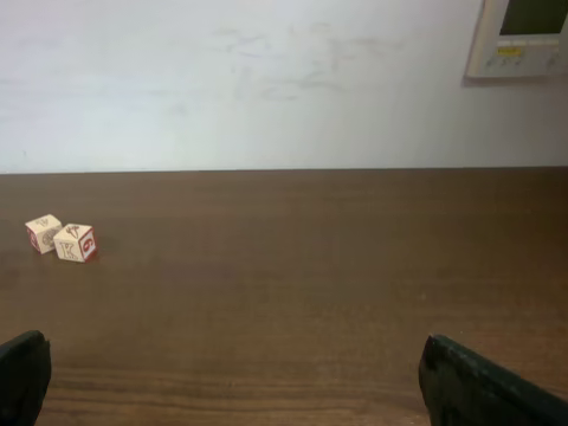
The width across the pale cream block located at (75, 238) works out to 4.1 centimetres.
Relative to the camera, the pale cream block located at (75, 238) sits at a depth of 40.8 centimetres.
